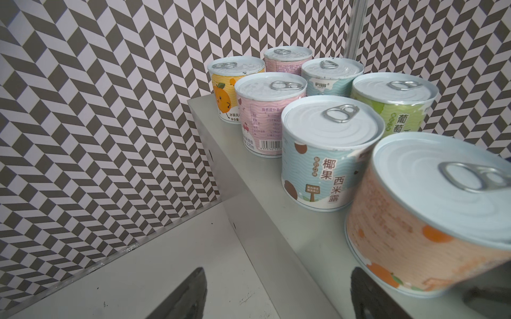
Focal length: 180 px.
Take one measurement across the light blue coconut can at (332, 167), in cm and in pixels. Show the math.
Real span ≈ 9.6 cm
Edges: (332, 96), (332, 211)
Span in the image = 211 - 96 = 115 px
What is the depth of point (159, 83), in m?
0.374
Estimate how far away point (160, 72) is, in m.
0.365
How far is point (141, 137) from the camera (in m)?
0.406
